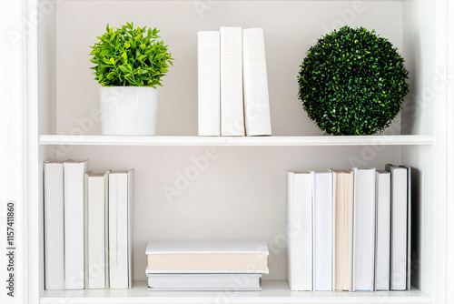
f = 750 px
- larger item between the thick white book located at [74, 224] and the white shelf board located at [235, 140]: the white shelf board
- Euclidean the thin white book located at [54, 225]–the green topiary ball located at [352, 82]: 0.61 m
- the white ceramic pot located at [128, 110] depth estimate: 1.37 m
